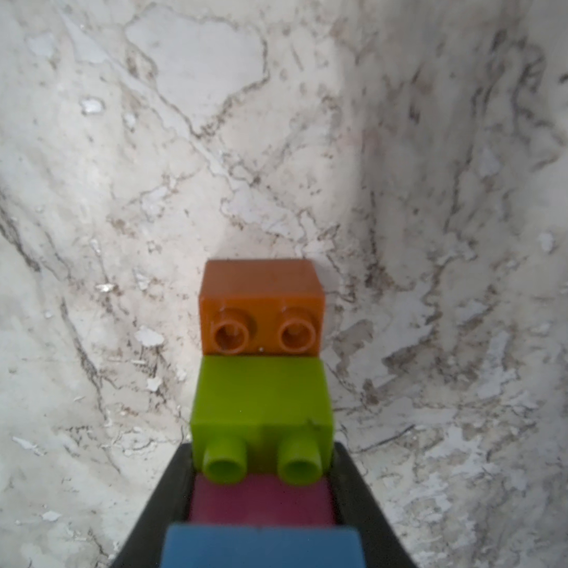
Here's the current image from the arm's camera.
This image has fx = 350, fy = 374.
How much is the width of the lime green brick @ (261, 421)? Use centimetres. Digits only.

2.9

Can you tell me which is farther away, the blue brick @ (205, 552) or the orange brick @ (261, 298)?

orange brick

